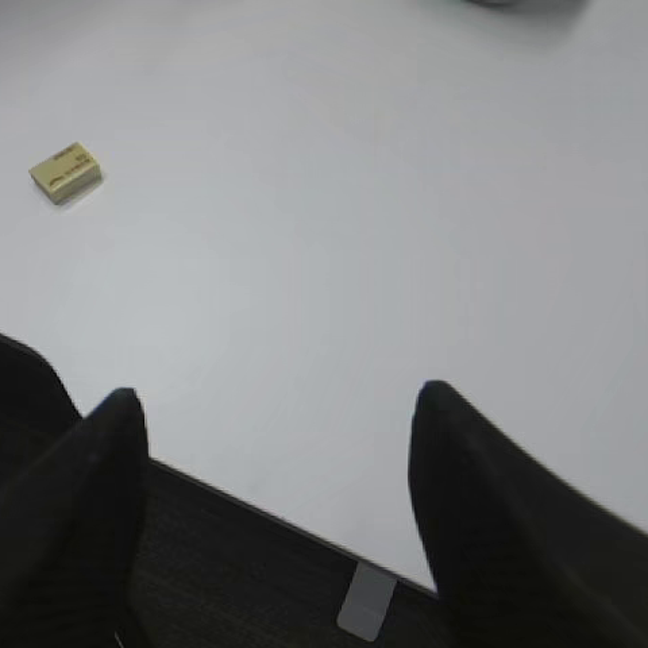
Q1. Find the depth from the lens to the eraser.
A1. Close to 36.6 centimeters.

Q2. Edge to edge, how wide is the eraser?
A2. About 3.2 centimeters, judging by the image.

